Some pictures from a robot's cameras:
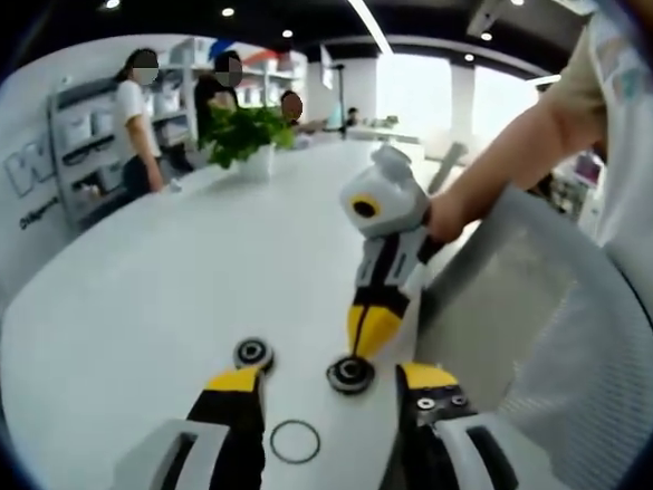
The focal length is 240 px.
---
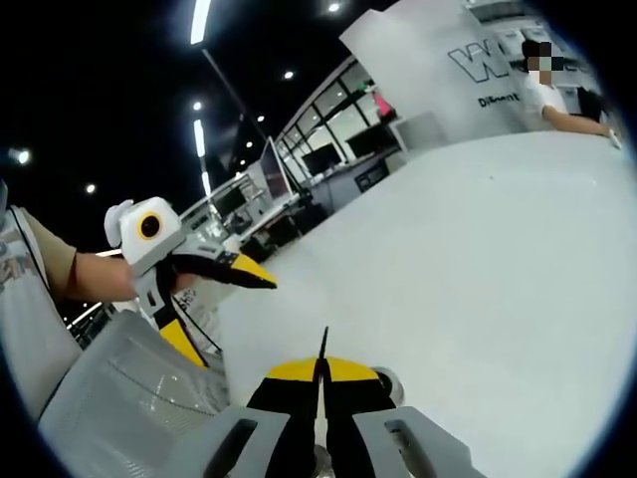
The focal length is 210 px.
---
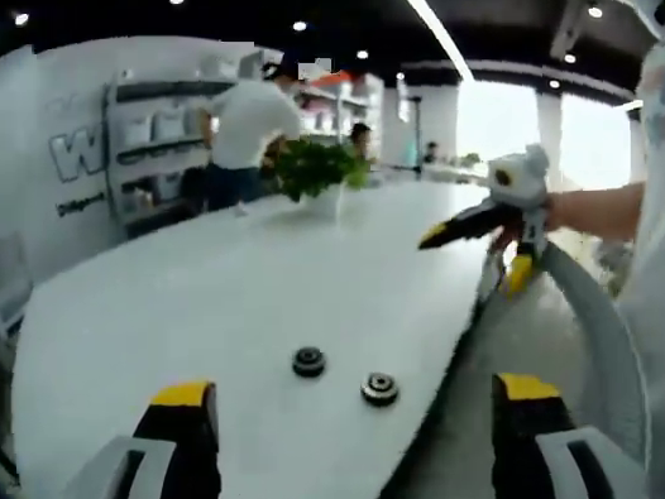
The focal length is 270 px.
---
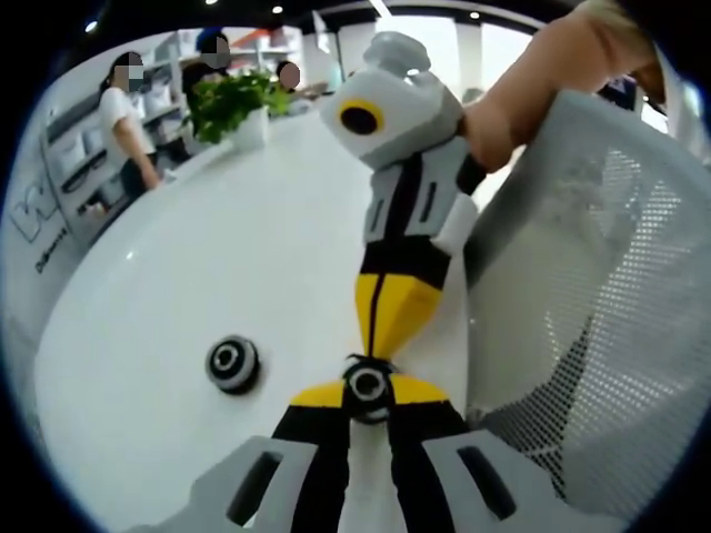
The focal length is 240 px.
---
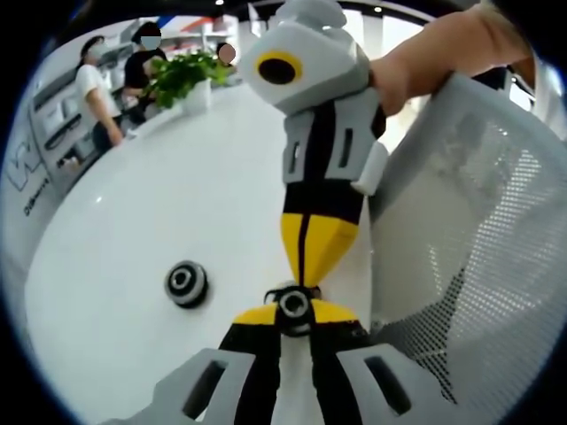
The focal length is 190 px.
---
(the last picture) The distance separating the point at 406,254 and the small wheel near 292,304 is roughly 0.13m.
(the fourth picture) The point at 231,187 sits 0.41m from the camera.
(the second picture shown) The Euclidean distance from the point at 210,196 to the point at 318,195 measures 3.26m.
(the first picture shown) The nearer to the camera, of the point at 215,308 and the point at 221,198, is the point at 215,308.
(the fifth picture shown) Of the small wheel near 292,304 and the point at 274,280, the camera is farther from the point at 274,280.
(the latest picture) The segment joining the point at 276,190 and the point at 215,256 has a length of 0.11m.
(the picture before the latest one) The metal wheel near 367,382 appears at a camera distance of 0.12m.
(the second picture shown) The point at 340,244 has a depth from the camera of 0.45m.
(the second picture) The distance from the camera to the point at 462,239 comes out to 0.24m.
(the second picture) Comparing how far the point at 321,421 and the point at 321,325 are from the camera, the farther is the point at 321,325.
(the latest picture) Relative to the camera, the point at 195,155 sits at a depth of 0.33m.
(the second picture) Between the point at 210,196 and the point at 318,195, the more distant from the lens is the point at 210,196.
